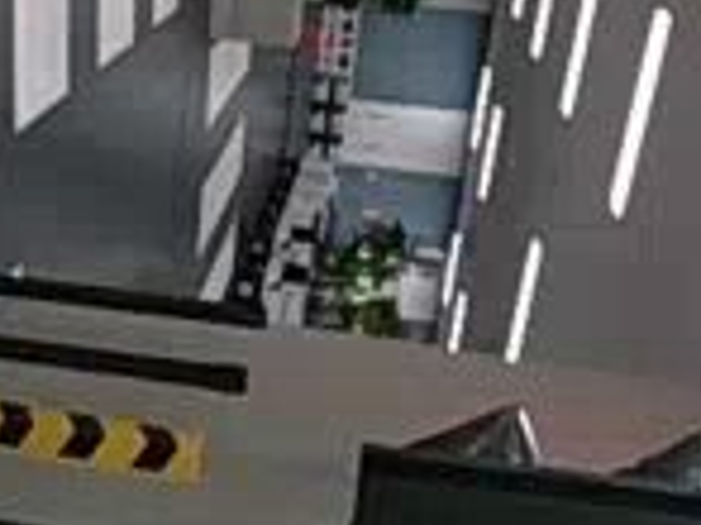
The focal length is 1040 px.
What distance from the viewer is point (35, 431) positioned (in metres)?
2.522

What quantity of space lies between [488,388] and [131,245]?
2513 millimetres

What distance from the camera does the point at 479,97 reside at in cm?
1471.8

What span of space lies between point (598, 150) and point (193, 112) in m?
2.883

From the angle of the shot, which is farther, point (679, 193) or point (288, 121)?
point (288, 121)

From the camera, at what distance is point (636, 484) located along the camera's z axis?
5.878ft

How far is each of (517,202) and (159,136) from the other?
5.551m

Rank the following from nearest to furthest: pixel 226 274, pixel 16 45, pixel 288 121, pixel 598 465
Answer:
1. pixel 598 465
2. pixel 16 45
3. pixel 226 274
4. pixel 288 121

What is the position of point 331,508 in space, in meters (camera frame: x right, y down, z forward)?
(-0.055, 0.622, 2.619)

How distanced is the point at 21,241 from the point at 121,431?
1.113 meters

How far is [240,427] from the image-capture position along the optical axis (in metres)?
2.724

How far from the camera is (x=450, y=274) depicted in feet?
48.155

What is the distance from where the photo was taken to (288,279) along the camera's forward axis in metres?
10.165

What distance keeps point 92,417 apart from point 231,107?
5.503 meters

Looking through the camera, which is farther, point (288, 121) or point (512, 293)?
point (288, 121)

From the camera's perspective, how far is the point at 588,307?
6.992 m

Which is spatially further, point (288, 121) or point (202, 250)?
point (288, 121)

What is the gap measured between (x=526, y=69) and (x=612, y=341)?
17.553 feet

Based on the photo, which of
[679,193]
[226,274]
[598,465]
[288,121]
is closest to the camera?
[598,465]

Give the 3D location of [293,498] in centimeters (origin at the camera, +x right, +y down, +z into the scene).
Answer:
(-15.1, 60.0, 261.8)

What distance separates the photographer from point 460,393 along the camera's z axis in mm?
3055

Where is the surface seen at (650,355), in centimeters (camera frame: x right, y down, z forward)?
(150.8, 48.3, 557.9)

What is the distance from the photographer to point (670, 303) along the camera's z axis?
5379 millimetres
